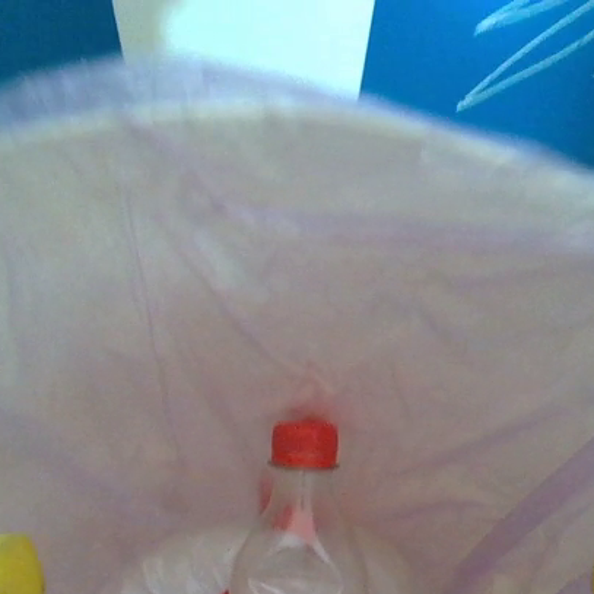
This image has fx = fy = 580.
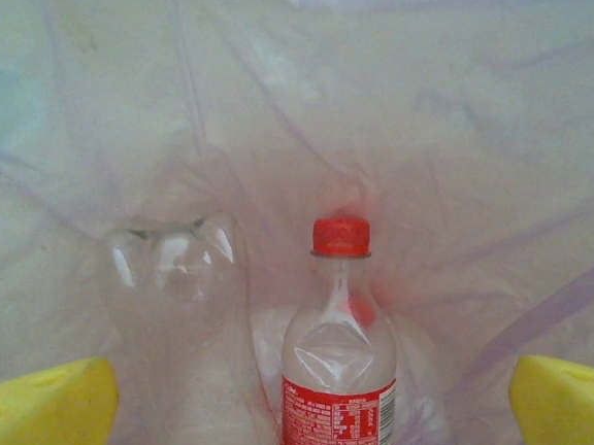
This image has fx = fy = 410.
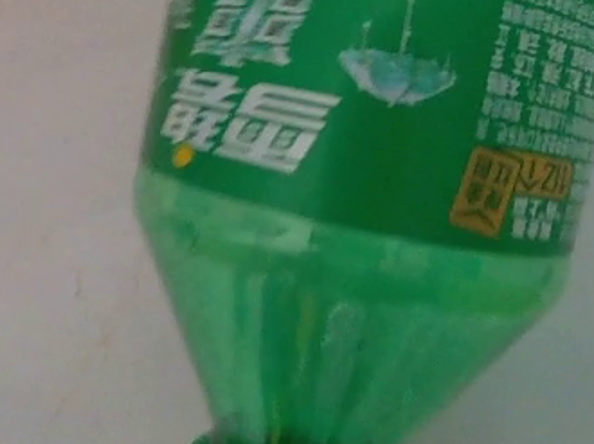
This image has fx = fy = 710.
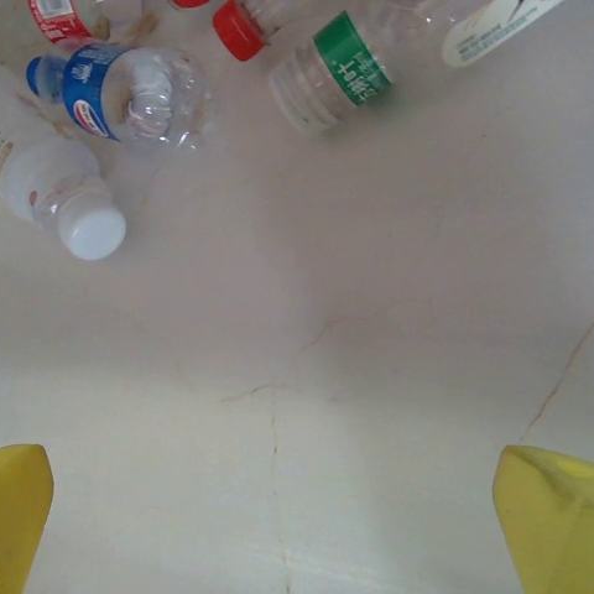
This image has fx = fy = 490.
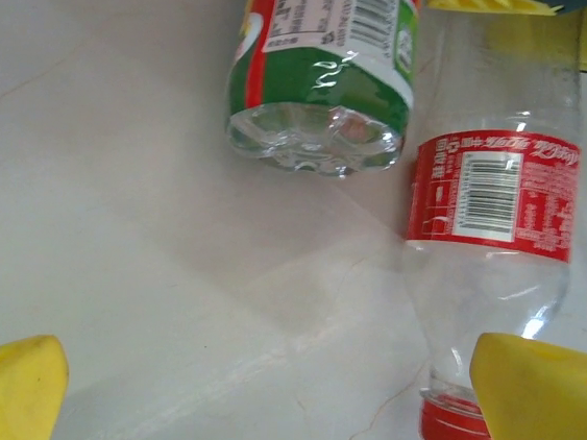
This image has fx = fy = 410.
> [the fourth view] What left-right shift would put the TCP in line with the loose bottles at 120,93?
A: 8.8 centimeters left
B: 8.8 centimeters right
A
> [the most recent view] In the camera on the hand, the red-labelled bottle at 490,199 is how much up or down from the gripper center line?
0.5 centimeters up
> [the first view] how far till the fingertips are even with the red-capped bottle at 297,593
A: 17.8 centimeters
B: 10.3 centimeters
B
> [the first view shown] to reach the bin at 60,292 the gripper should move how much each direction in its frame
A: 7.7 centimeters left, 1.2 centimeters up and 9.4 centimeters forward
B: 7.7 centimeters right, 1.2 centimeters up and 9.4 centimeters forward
A
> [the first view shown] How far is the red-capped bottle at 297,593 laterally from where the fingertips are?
0.7 centimeters left
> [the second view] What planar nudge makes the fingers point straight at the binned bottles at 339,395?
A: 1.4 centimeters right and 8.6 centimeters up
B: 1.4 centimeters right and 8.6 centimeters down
B
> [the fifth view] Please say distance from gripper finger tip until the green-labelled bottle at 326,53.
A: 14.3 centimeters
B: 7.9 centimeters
B
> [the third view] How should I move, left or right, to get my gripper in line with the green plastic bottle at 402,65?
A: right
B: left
A
